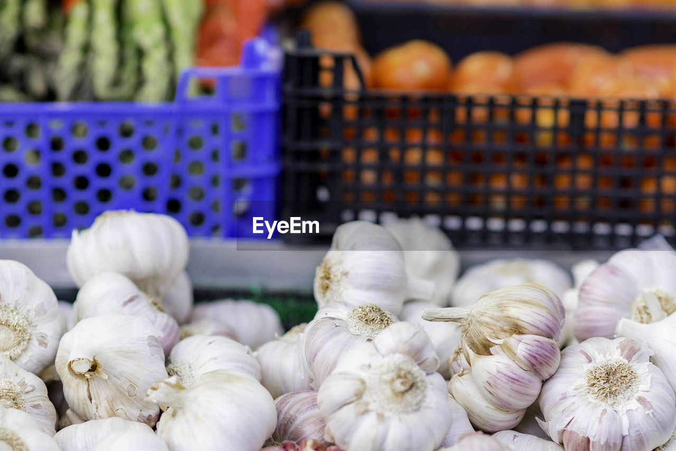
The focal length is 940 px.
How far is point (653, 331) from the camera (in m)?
0.49
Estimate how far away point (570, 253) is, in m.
0.64
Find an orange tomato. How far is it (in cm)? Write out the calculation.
Position in the image: (412, 67)
Edges: (371, 69), (450, 65)
Apparent span = sqrt((450 - 371)^2 + (69 - 65)^2) = 79 px
Physical span: about 7.0 cm
Distance from the camera = focal length * physical span / apparent span = 940 * 7.0 / 79 = 83.3 cm
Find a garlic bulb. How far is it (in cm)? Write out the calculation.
Position in the image: (505, 351)
Edges: (482, 429), (525, 284)
Apparent span = sqrt((525 - 482)^2 + (429 - 284)^2) = 151 px
Physical span: about 7.5 cm
Distance from the camera = focal length * physical span / apparent span = 940 * 7.5 / 151 = 46.7 cm
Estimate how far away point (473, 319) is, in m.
0.47
